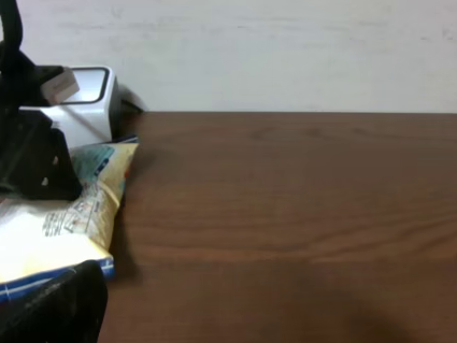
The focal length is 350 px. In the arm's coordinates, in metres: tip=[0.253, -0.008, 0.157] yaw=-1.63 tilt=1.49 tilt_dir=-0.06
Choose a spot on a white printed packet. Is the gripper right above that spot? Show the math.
White printed packet: pixel (38, 236)
Where the gripper would land: below the picture
Offset right in the picture ≈ -0.187 m
Offset up in the picture ≈ 0.140 m
Picture right, in the arm's axes = (cos(yaw), sin(yaw)) = (cos(-1.63), sin(-1.63)) = (-0.059, -0.998)
Picture up, in the arm's axes = (-sin(yaw), cos(yaw)) = (0.998, -0.059)
Move = offset right × picture right + offset up × picture up = -0.187 × (-0.059, -0.998) + 0.140 × (0.998, -0.059) = (0.151, 0.178) m
Goal = tip + move = (0.253, -0.008) + (0.151, 0.178) = (0.404, 0.170) m
Distance to move = √(0.151² + 0.178²) = 0.233 m
Lined up (within 0.02 m)? 0.233 ≥ 0.02, so no
